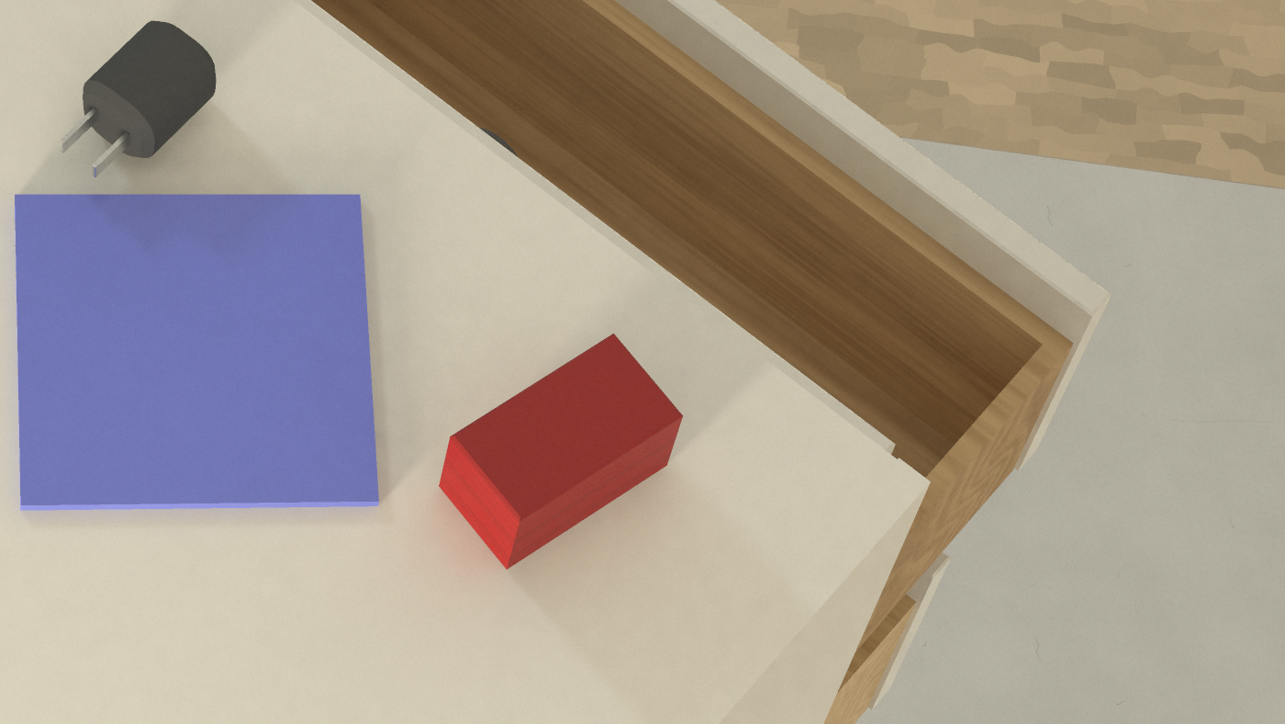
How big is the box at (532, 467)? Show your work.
Actual size: about 6.8 cm
Endpoints: (462, 513), (657, 386)
Apparent size = sqrt((657 - 462)^2 + (513 - 386)^2) = 233 px
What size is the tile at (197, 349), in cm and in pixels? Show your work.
Actual size: about 10.5 cm
Endpoints: (17, 352), (369, 348)
Apparent size = sqrt((369 - 17)^2 + (352 - 348)^2) = 352 px
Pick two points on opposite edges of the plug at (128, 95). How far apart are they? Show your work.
Actual size: about 2.9 cm
Endpoints: (101, 68), (170, 137)
Apparent size = sqrt((170 - 101)^2 + (137 - 68)^2) = 98 px
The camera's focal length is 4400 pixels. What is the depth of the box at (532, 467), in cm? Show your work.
Depth = focal length * actual size / apparent size = 4400 * 6.8 / 233 = 128.4 cm
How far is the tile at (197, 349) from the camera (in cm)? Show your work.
Depth = focal length * actual size / apparent size = 4400 * 10.5 / 352 = 131.2 cm
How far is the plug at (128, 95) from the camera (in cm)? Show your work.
Depth = focal length * actual size / apparent size = 4400 * 2.9 / 98 = 130.2 cm
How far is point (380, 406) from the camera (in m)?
1.314
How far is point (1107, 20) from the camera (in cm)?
299.2
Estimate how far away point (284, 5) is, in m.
1.376
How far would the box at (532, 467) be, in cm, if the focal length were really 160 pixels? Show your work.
Depth = focal length * actual size / apparent size = 160 * 6.8 / 233 = 4.7 cm
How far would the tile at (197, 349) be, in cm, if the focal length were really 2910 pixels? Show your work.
Depth = focal length * actual size / apparent size = 2910 * 10.5 / 352 = 86.8 cm
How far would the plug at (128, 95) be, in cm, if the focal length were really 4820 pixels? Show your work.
Depth = focal length * actual size / apparent size = 4820 * 2.9 / 98 = 142.6 cm
